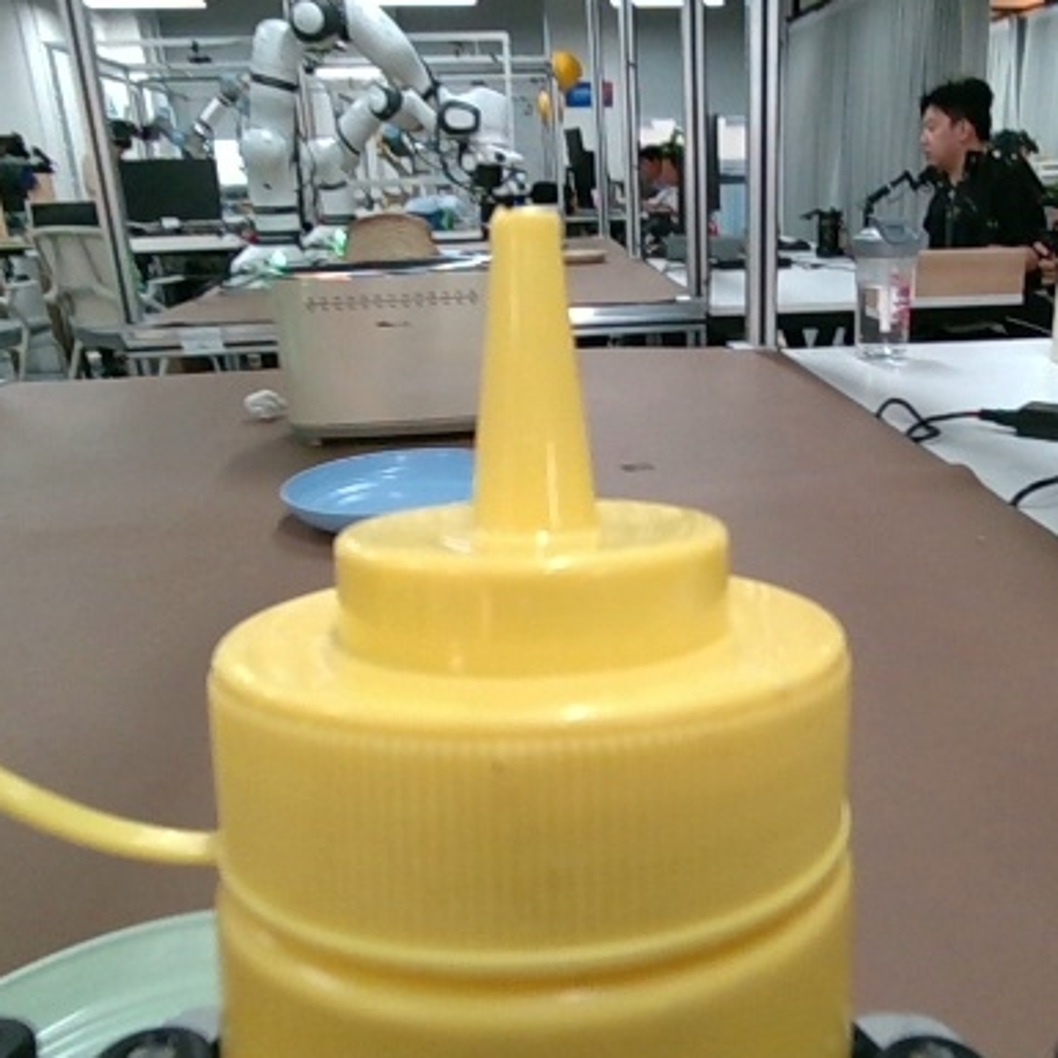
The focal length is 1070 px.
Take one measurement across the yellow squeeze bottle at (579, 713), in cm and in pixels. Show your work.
Physical size ≈ 5.0 cm
Edge pixels: (213, 718), (845, 710)
Size in the image = √((845 − 213)² + (718 − 710)²) = 632 px
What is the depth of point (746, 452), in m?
1.032
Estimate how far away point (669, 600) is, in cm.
8.5
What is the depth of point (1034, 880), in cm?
40.5
